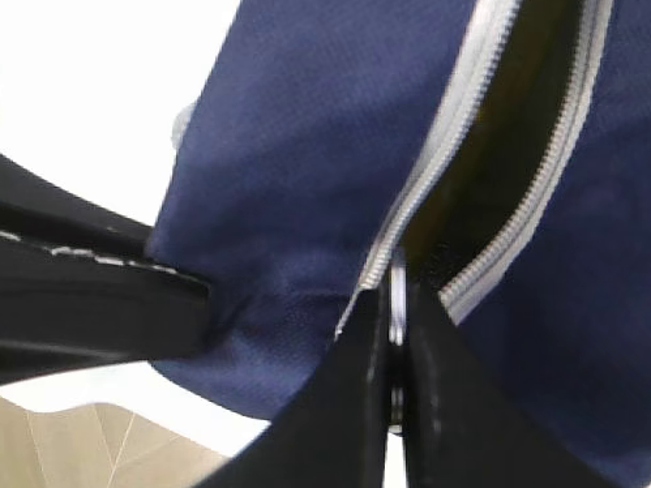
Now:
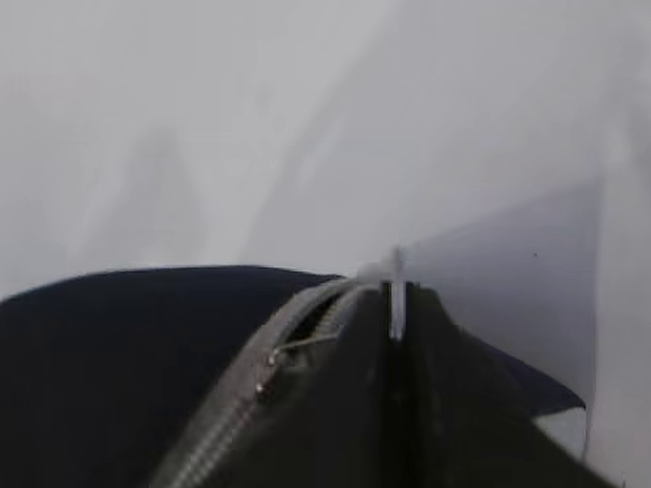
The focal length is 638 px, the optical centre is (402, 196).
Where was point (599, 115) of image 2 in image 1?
out of view
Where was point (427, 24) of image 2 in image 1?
out of view
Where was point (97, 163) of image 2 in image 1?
out of view
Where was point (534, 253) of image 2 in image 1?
out of view
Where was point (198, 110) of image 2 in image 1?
out of view
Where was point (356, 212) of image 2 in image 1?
out of view
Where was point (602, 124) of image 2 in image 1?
out of view
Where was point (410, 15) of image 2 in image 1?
out of view
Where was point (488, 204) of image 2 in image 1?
out of view
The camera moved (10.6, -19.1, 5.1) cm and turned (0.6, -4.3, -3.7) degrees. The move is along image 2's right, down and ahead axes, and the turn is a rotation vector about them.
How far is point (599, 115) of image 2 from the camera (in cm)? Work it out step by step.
Match in image 1: out of view, so can't triangulate
Estimated depth ≈ 30.2 cm
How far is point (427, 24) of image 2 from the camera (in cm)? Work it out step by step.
Match in image 1: out of view, so can't triangulate
Estimated depth ≈ 34.2 cm
